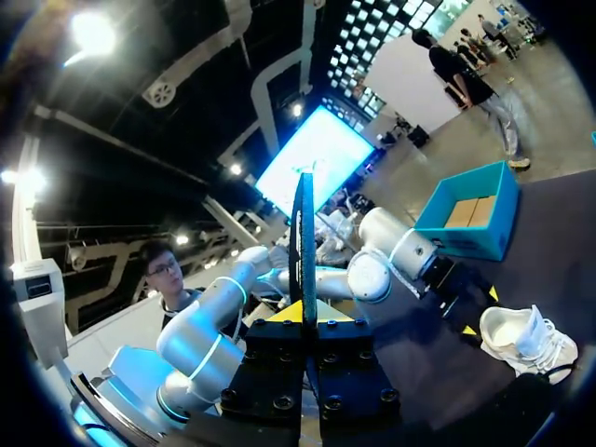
(1) Camera-to-surface at (285, 93) range, in meters? Round it. Number only.
Solution: 5.2
(2) Quick one: depth of the surface at (196, 154), in meters? Round it. Number only.
Solution: 4.6
(3) Which is closer: the surface at (405, 207), the surface at (282, 338)?
Solution: surface at (282, 338)
(4) does the surface at (423, 196) sit closer to the lens than the surface at (192, 157) does
Reply YES or NO.
Solution: YES.
